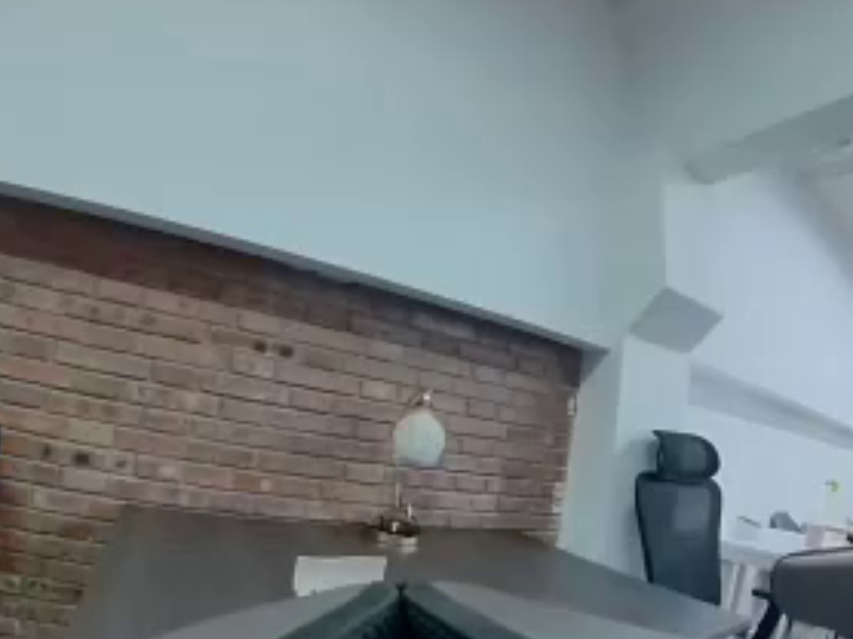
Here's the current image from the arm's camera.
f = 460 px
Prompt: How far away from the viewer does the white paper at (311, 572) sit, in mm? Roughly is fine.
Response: It's 766 millimeters away.

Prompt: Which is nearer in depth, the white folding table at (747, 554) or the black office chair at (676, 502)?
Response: The black office chair is the nearer one.

